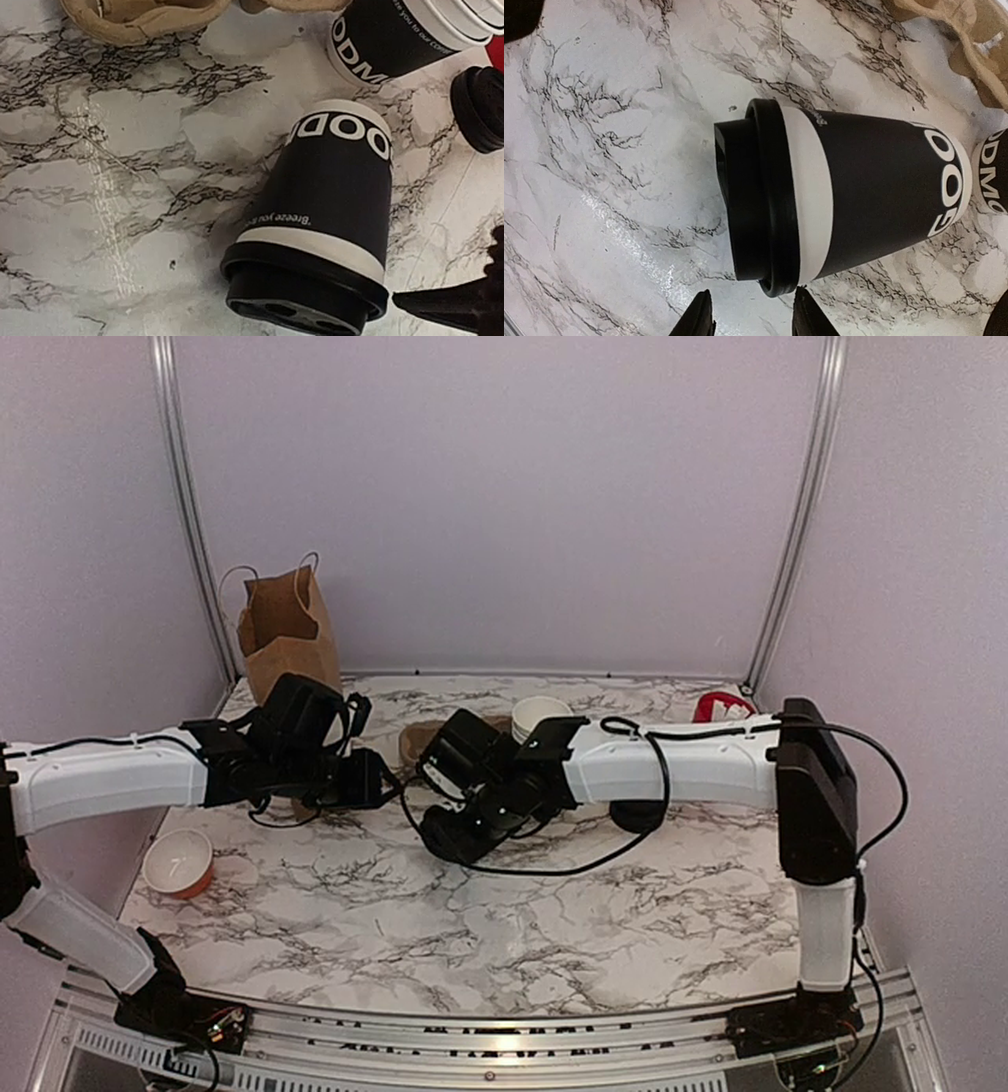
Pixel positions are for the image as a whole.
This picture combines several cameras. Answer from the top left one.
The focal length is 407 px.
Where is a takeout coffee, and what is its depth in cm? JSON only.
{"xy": [327, 203], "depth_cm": 18.2}
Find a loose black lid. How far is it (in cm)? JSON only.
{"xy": [486, 107], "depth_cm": 34.2}
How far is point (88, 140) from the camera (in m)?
0.218
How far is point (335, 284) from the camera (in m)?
0.164
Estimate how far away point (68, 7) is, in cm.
18.6
